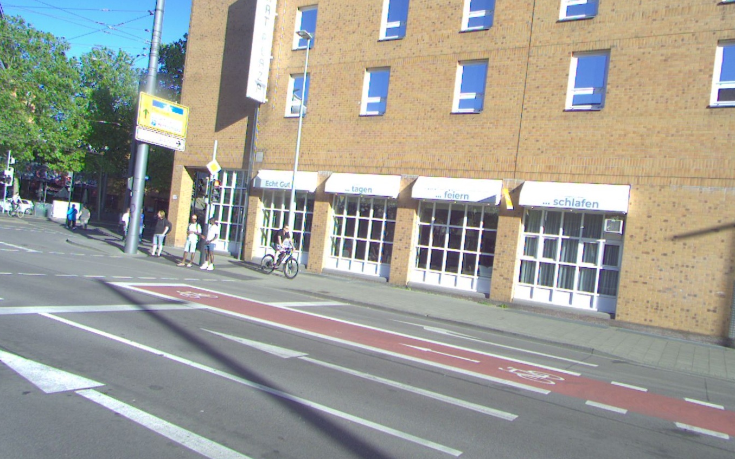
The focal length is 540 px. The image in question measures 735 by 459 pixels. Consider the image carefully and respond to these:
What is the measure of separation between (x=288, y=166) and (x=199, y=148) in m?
5.88

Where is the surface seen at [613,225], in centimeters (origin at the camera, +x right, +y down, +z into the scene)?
(716, -12, 1533)

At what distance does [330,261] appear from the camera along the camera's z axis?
21.3 metres

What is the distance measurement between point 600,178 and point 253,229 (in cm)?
1419

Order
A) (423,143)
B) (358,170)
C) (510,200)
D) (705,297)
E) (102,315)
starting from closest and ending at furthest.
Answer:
(102,315), (705,297), (510,200), (423,143), (358,170)

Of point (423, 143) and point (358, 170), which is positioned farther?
point (358, 170)

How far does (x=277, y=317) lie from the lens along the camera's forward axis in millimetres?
10307

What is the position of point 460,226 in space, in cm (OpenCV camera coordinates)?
(350, -9, 2000)

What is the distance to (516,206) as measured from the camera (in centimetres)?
1713

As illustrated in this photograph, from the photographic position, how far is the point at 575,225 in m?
16.5

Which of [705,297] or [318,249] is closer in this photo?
[705,297]

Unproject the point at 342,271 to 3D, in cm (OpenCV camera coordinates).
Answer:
(-96, 158, 2082)

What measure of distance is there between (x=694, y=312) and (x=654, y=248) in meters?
1.95

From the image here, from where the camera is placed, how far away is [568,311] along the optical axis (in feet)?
52.7

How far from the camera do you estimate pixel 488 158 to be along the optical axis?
1777cm

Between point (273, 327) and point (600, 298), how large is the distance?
35.6ft

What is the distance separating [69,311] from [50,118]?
231 ft

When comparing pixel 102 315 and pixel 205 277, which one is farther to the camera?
pixel 205 277

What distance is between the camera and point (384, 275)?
19.9m

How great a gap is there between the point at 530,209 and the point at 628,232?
3026 millimetres

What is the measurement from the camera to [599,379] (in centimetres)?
836

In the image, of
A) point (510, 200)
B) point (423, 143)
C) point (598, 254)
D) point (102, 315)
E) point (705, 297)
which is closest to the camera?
point (102, 315)

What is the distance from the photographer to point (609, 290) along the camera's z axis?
51.7 ft
